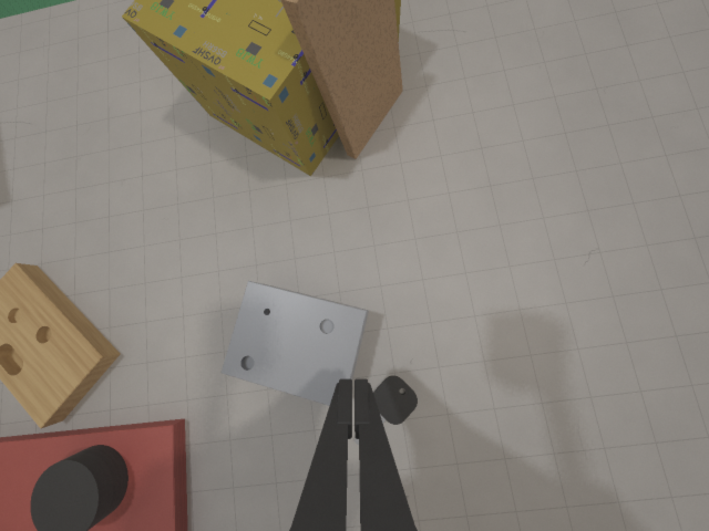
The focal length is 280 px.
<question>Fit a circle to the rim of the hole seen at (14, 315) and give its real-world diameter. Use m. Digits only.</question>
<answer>0.011</answer>
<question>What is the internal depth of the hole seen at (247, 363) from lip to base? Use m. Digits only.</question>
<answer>0.004</answer>
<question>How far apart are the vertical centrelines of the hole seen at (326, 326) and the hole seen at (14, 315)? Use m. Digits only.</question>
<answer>0.228</answer>
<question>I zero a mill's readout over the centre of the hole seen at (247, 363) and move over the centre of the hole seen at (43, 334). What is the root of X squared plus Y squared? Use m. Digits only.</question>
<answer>0.156</answer>
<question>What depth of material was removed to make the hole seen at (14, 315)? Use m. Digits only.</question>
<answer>0.004</answer>
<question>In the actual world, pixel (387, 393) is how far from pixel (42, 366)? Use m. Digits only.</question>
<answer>0.235</answer>
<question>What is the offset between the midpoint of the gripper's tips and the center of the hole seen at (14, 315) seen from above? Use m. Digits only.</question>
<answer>0.248</answer>
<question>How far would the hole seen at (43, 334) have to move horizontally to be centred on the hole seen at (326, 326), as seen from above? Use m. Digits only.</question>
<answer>0.202</answer>
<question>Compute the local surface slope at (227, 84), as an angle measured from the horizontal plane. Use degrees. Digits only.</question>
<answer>90</answer>
